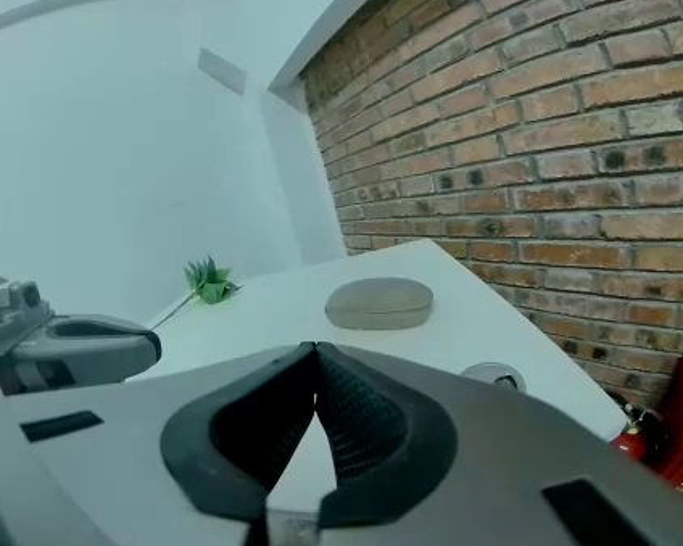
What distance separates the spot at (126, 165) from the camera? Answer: 24.0 in.
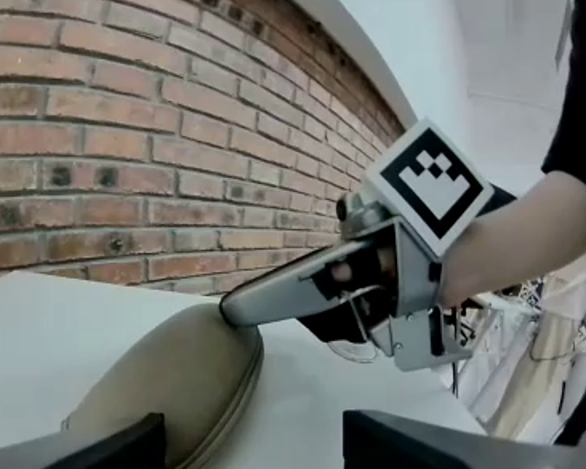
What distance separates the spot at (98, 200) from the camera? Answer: 13.7 in.
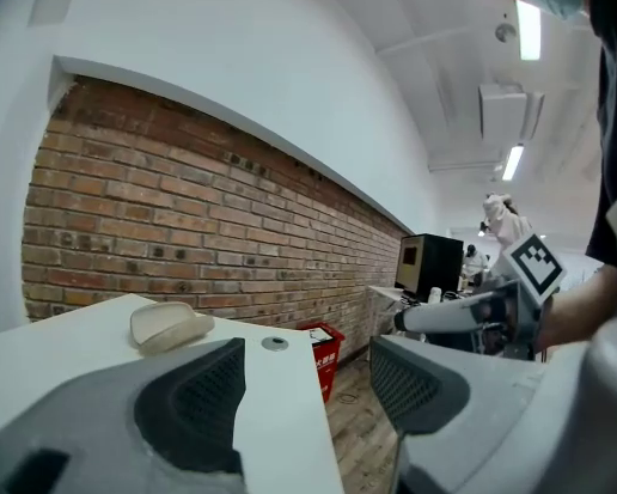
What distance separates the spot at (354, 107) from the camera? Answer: 40.8 in.
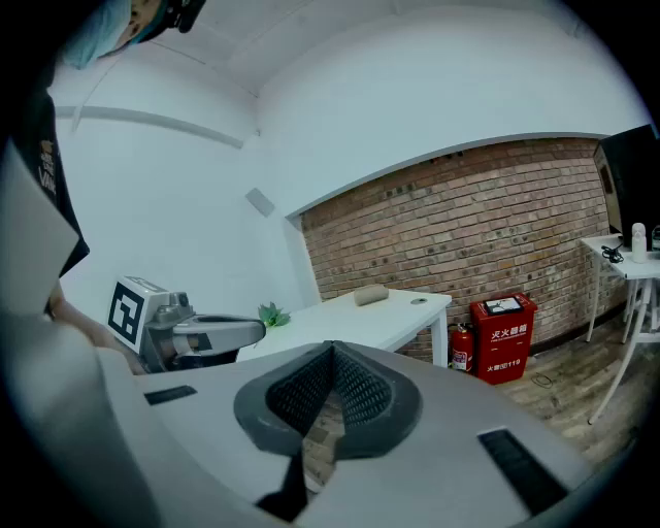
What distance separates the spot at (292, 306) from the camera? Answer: 42.7 in.
